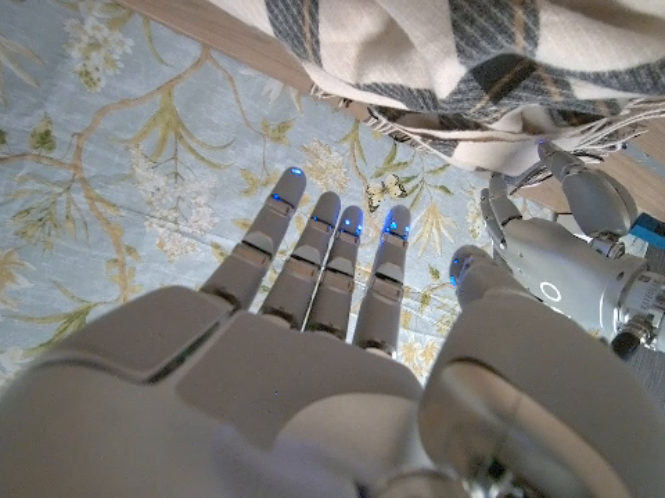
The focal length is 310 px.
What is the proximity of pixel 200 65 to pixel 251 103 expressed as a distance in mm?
81

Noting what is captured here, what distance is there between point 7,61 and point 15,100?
4.1 centimetres

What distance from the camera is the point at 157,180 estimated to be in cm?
46.6

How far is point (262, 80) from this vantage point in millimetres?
501

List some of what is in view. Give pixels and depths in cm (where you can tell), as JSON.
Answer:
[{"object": "curtain", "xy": [54, 165], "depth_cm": 43.0}, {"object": "scarf", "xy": [510, 56]}]

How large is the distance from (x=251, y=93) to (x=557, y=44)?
43.5 centimetres

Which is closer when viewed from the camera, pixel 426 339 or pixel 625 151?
pixel 625 151

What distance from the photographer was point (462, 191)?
62.7 centimetres

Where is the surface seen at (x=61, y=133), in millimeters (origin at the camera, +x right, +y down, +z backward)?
(-352, -139, -430)

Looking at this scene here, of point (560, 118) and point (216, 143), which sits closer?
point (560, 118)

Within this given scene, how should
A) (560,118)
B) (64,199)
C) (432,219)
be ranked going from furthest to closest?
(432,219)
(64,199)
(560,118)

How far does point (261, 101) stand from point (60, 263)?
35.2 centimetres

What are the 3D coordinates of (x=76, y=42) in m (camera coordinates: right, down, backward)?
(-0.328, -0.246, -0.427)

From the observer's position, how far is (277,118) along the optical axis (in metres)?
0.511

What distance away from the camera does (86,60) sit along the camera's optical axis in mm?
432

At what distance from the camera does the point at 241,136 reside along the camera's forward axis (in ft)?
1.629

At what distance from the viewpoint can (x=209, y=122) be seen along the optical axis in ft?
1.581

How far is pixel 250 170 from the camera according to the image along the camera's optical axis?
50.3cm
